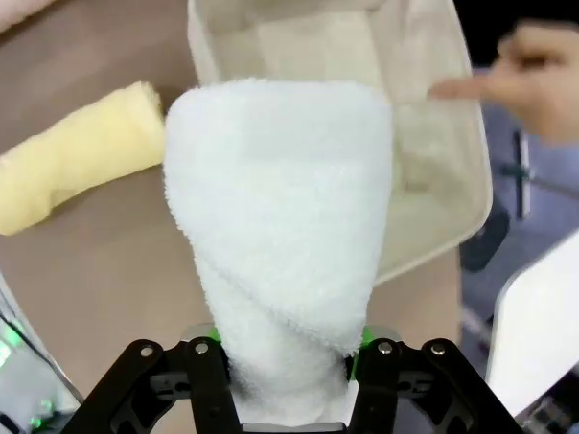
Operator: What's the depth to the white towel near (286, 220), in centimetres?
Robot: Roughly 8.7 cm.
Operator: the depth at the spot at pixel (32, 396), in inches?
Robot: Roughly 17.3 in.
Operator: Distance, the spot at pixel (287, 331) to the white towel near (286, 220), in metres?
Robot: Roughly 0.036 m.
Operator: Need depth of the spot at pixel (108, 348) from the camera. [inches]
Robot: Roughly 15.0 in.
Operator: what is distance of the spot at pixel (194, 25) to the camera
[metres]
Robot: Roughly 0.209 m.
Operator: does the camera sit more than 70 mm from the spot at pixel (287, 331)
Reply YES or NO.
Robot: YES.
